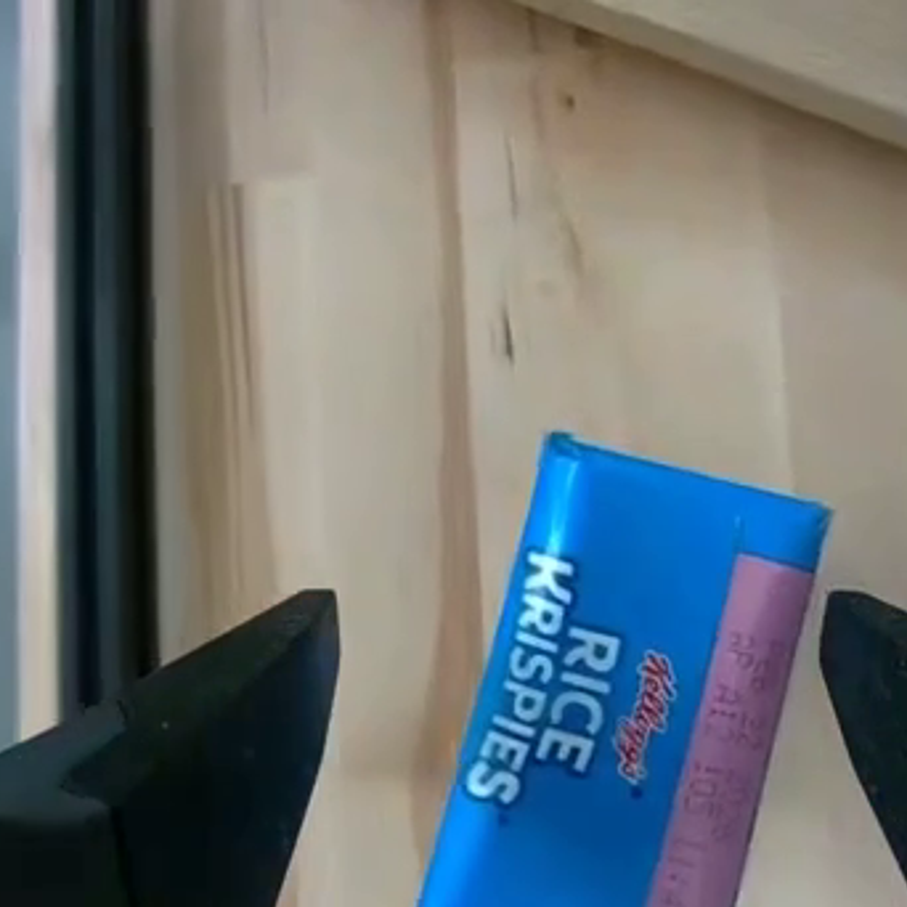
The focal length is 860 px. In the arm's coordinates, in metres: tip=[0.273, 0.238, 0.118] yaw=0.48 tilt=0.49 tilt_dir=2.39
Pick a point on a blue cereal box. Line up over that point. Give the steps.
Blue cereal box: at (621, 714)
Spot straight below the gripper: (596, 633)
Gap right in the picture ≈ 0.003 m
Gap up in the picture ≈ -0.011 m
Picture right, in the arm's axes = (cos(yaw), sin(yaw)) = (cos(0.48), sin(0.48)) = (0.887, 0.462)
Picture up, in the arm's axes = (-sin(yaw), cos(yaw)) = (-0.462, 0.887)
Move = gap right * picture right + gap up * picture up = 0.003 * (0.887, 0.462) + (-0.011) * (-0.462, 0.887) = (0.008, -0.008) m
New position = tip + move = (0.273, 0.238) + (0.008, -0.008) = (0.281, 0.230) m
Distance to move = sqrt(0.008^2 + (-0.008)^2) = 0.011 m
Lined up before moving (within 0.02 m)? 0.011 < 0.02, so yes
